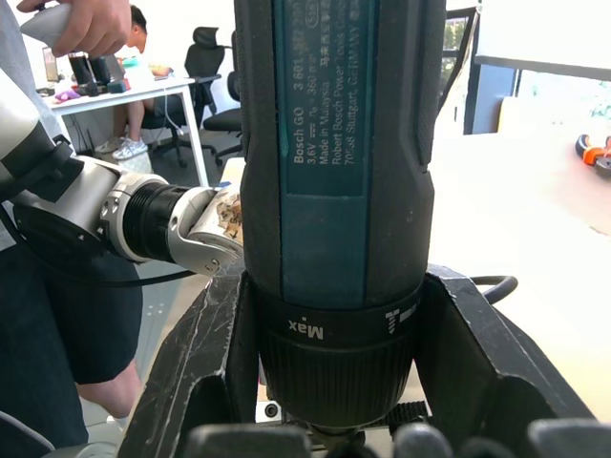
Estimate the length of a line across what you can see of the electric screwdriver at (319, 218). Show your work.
Real span ≈ 3.5 cm
Edge pixels: (243, 218), (431, 218)
Apparent span = 431 - 243 = 188 px
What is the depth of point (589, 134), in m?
0.56
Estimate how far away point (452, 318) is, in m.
0.07
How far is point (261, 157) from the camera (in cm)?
6.5
